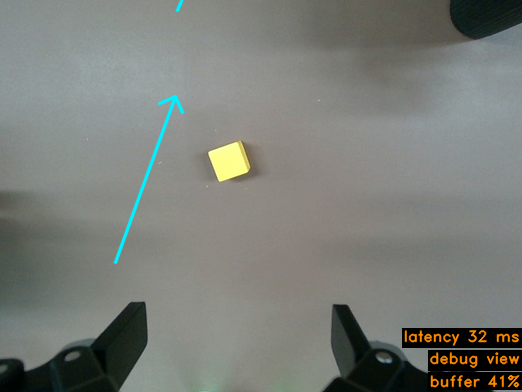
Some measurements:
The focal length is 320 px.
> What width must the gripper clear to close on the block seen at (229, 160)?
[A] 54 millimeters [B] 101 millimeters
[A] 54 millimeters
